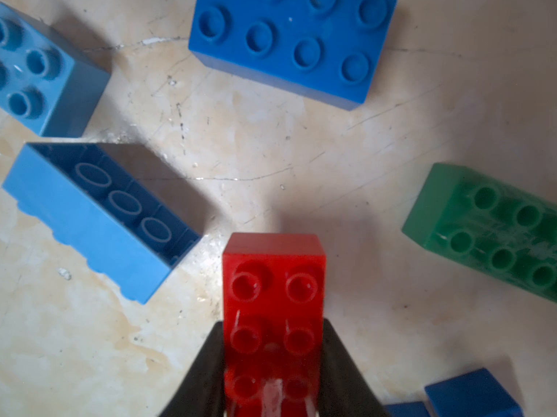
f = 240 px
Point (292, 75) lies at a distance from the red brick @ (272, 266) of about 6.1 centimeters.
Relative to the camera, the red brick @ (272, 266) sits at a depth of 7.6 centimeters.
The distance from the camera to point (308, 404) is 8.2 centimeters.
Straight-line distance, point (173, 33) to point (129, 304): 12.3 centimeters.
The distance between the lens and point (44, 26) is 9.2 centimeters.
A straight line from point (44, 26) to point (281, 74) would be 9.8 centimeters long.
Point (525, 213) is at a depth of 9.2 centimeters.
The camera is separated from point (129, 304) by 12.6 centimeters.
